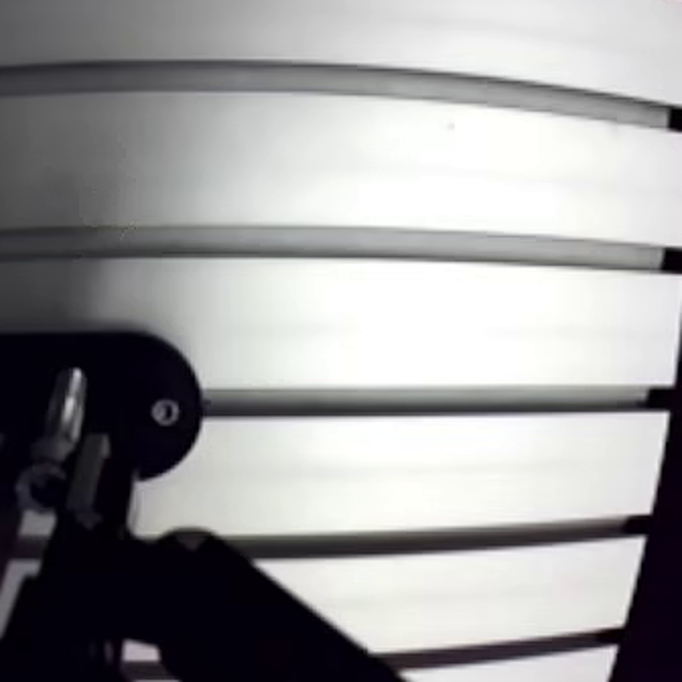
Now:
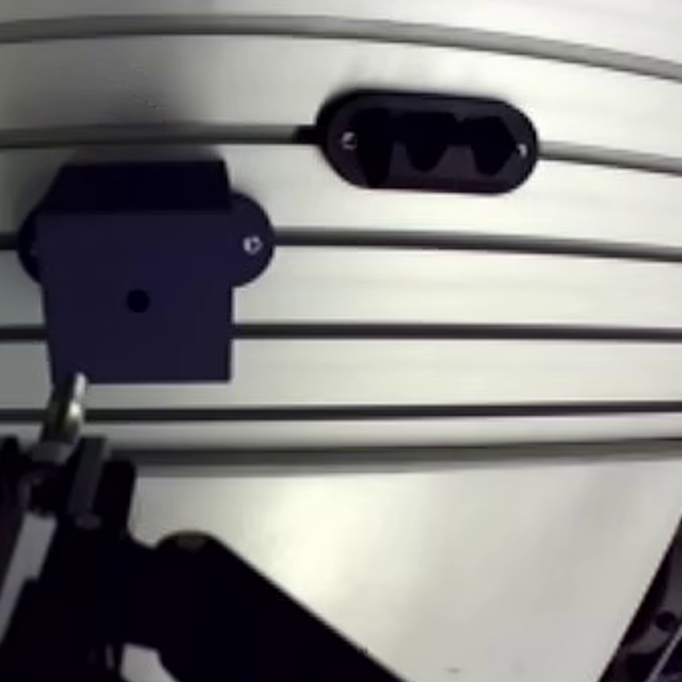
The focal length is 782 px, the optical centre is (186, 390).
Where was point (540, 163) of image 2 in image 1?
[224, 424]
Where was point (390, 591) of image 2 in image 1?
out of view
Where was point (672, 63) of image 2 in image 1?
[456, 235]
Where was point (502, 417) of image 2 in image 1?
out of view
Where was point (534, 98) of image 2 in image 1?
[199, 323]
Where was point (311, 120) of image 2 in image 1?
out of view
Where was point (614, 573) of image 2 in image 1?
out of view
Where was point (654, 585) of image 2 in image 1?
out of view
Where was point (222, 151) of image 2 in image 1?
out of view
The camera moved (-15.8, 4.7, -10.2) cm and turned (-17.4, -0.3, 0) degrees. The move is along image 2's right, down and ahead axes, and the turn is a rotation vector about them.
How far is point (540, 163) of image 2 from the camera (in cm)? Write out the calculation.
Match in image 1: (224, 424)
Lens distortion: too large to triangulate
Depth ≈ 33.8 cm
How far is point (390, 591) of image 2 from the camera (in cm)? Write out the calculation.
Match in image 1: out of view, so can't triangulate
Depth ≈ 47.5 cm
